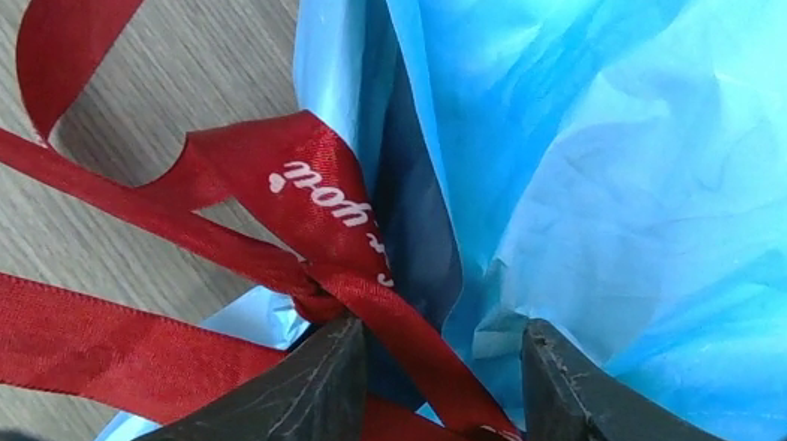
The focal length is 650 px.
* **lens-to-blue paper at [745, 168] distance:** 18.8 centimetres
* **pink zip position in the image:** no pink zip in view
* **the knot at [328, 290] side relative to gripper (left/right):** left
